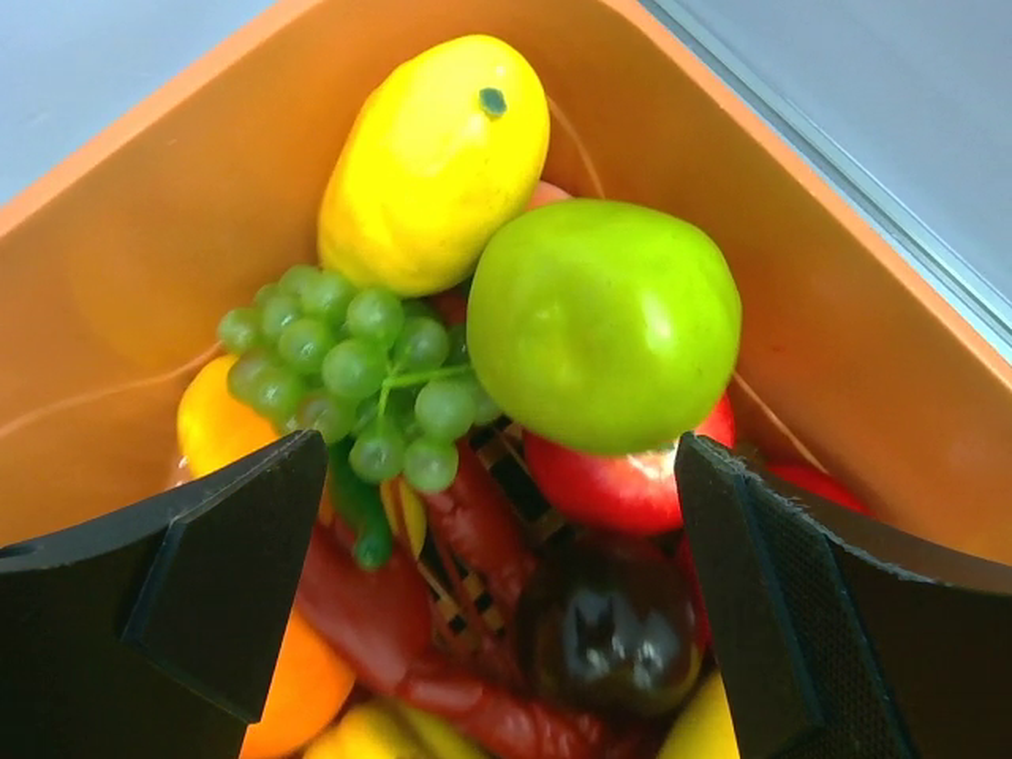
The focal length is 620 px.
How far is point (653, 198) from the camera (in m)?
0.223
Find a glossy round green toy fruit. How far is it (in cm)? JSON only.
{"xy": [606, 304], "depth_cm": 14.6}
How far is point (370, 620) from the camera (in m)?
0.206
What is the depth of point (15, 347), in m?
0.186
